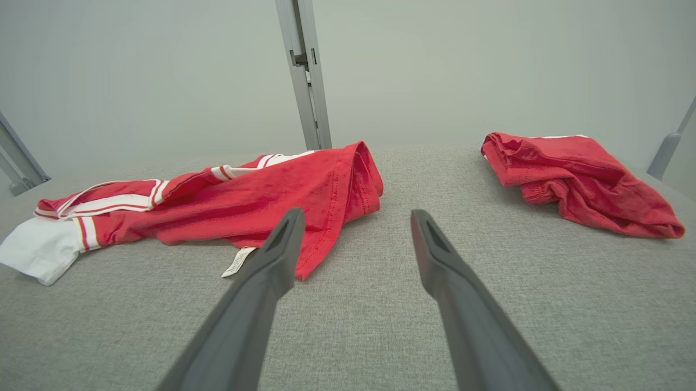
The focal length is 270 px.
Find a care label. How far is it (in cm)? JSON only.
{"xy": [245, 251], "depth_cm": 24.5}
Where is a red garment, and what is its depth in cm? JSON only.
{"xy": [564, 170], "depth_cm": 24.5}
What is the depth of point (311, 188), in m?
0.249
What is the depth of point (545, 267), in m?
0.214
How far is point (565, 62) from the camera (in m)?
0.614
